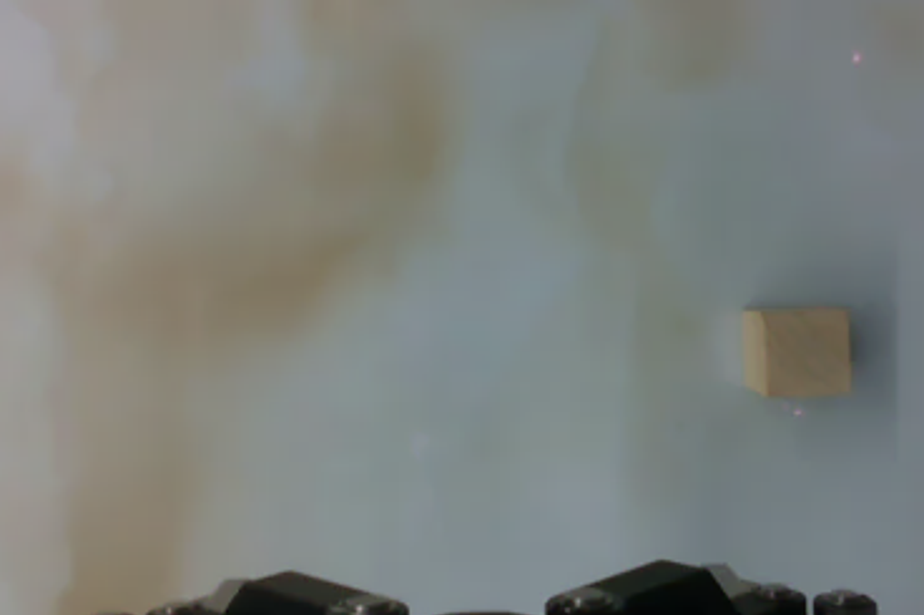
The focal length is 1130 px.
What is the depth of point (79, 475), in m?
0.420
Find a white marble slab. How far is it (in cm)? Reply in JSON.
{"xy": [297, 217], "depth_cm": 42.3}
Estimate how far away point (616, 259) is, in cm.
42.5
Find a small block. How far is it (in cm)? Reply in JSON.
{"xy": [799, 337], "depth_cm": 39.8}
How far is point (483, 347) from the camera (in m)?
0.424
